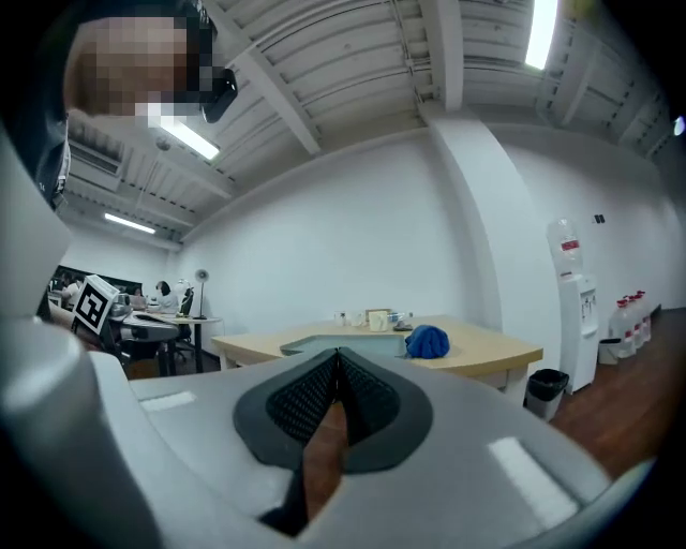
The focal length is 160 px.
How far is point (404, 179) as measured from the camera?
4.526ft

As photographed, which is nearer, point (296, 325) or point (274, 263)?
point (296, 325)

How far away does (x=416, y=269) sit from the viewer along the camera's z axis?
120.6 cm

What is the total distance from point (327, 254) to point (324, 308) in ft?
1.694

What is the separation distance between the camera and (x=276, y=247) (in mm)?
1888

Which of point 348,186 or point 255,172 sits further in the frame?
point 255,172

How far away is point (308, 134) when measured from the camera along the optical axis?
4.853ft

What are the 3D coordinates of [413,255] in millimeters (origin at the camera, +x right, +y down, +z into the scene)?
(584, -109, 1235)

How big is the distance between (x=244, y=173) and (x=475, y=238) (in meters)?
3.331

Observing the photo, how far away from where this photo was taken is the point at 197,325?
1352 millimetres

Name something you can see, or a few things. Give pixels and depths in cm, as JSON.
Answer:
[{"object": "cloth", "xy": [429, 341], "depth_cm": 29.7}]

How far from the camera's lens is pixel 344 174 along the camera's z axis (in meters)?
1.670

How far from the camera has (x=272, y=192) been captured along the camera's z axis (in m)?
2.121

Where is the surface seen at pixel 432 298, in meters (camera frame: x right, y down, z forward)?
(0.693, 0.223, 1.115)

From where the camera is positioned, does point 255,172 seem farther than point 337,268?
Yes

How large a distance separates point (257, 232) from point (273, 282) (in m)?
0.830

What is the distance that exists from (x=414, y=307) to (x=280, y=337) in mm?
970

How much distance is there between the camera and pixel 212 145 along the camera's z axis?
1140 mm
